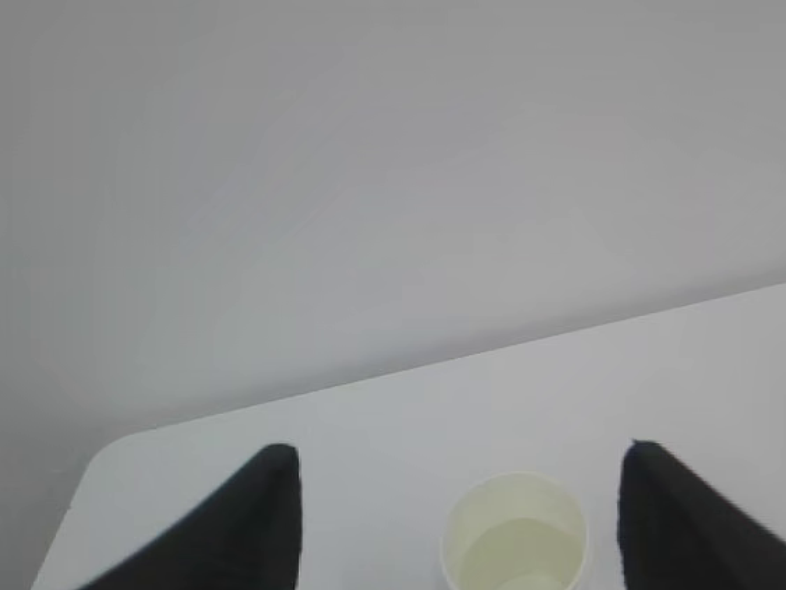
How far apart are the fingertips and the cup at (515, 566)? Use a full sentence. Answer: The gap between the jaw tips and the cup at (515, 566) is about 9.9 in.
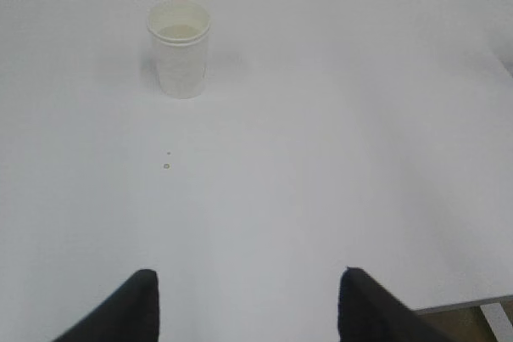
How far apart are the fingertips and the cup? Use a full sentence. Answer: The gap between the jaw tips and the cup is about 14.4 in.
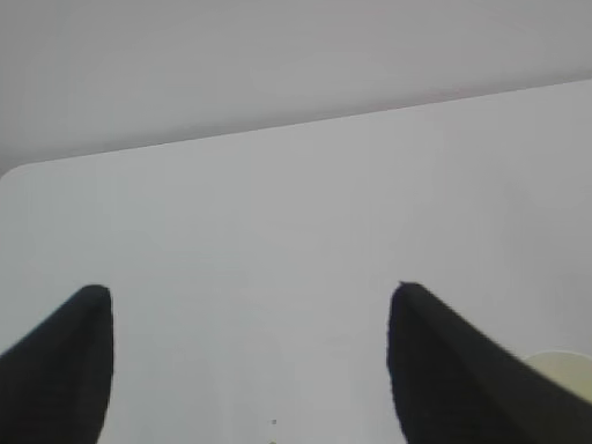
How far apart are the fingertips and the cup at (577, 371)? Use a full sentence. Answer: The gap between the jaw tips and the cup at (577, 371) is about 11.9 in.
